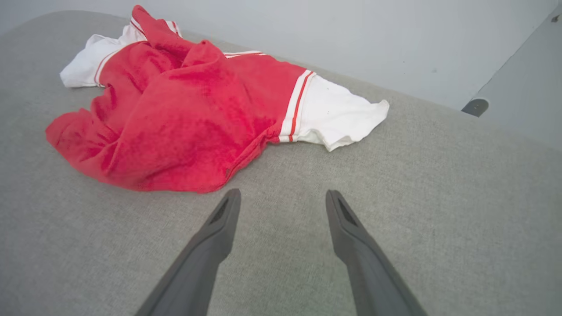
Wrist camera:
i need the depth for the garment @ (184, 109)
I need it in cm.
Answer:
19.7 centimetres.
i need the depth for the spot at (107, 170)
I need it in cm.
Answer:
17.1 centimetres.
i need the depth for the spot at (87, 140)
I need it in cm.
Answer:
21.1 centimetres.
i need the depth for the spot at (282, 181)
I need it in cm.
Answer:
22.5 centimetres.
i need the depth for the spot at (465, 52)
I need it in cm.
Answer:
40.2 centimetres.
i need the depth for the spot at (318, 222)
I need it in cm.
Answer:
20.6 centimetres.
